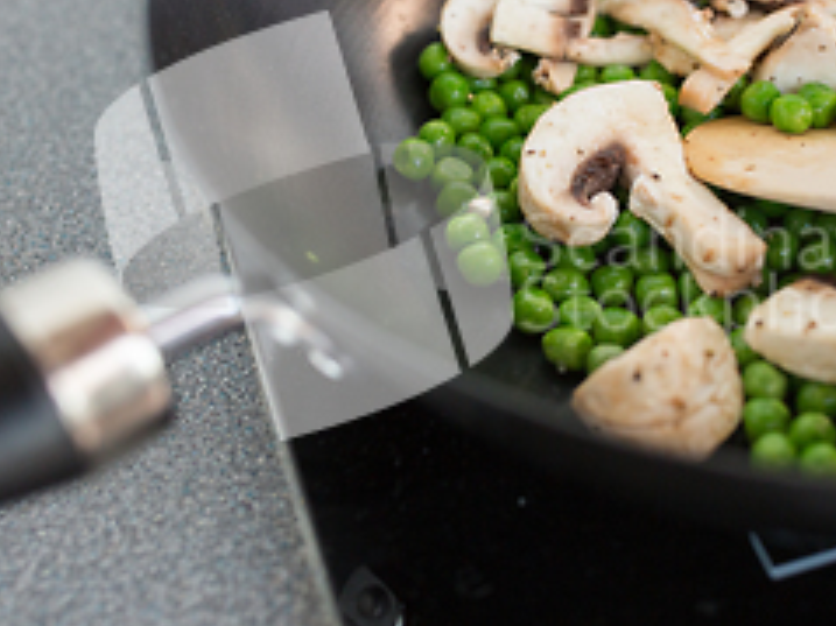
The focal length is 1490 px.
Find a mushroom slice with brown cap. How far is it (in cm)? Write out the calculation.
Location: (638, 162)
Edges: (536, 124), (760, 267)
Apparent size = sqrt((760 - 536)**2 + (267 - 124)**2) = 266 px
Real size ~ 5.1 cm
Depth = focal length * real size / apparent size = 1490 * 5.1 / 266 = 28.6 cm
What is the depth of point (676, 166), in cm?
28.7
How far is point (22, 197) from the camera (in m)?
0.28
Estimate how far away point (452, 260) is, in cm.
29.3
